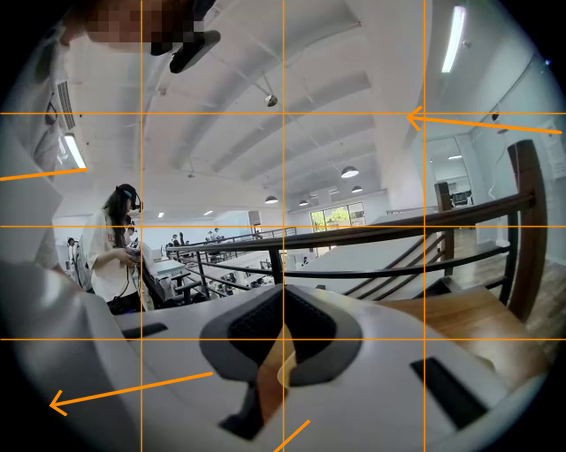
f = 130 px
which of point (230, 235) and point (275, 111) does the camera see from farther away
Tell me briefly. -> Ranking point (230, 235) and point (275, 111) by depth, the farther comes out as point (230, 235).
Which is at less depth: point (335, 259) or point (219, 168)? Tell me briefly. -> Out of point (335, 259) and point (219, 168), closest to the camera is point (335, 259).
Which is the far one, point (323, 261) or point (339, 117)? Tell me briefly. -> Comparing point (323, 261) with point (339, 117), the object at greater depth is point (339, 117).
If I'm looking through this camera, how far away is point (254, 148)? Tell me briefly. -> The estimated depth of point (254, 148) from the camera is 4.00 meters.
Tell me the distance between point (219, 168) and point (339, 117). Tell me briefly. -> Point (219, 168) and point (339, 117) are 4.40 meters apart.
